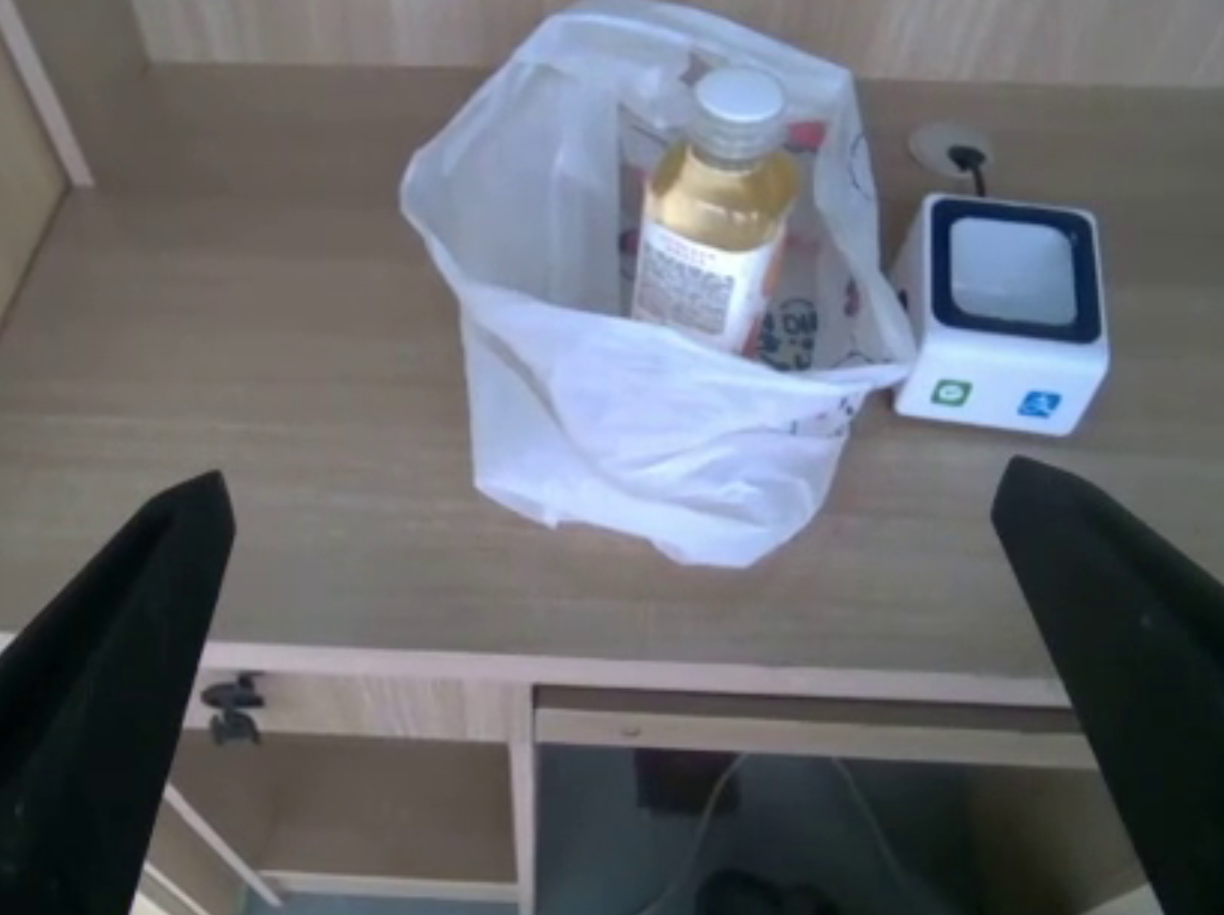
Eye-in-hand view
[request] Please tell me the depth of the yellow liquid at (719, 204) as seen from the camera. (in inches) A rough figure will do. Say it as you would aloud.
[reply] sixteen inches
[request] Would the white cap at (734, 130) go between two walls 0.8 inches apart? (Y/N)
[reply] N
